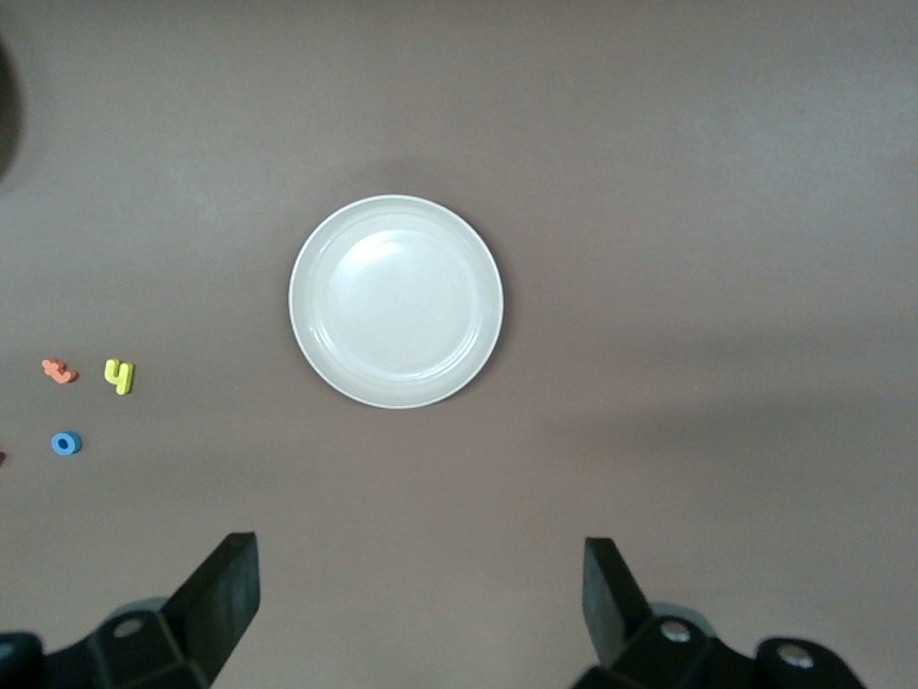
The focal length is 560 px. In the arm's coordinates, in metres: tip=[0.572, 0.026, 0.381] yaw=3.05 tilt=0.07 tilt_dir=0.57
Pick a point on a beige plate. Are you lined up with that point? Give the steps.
Beige plate: pixel (396, 302)
Spot straight below the gripper: (468, 348)
Offset right in the image ≈ -0.068 m
Offset up in the image ≈ 0.044 m
Image right, in the arm's axes = (cos(yaw), sin(yaw)) = (cos(3.05), sin(3.05)) = (-0.996, 0.091)
Image up, in the arm's axes = (-sin(yaw), cos(yaw)) = (-0.091, -0.996)
Move = offset right * image right + offset up * image up = -0.068 * (-0.996, 0.091) + 0.044 * (-0.091, -0.996) = (0.064, -0.050) m
New position = tip + move = (0.572, 0.026) + (0.064, -0.050) = (0.636, -0.024) m
Distance to move = sqrt(0.064^2 + (-0.050)^2) = 0.081 m
Lined up (within 0.02 m)? 0.081 >= 0.02, so no
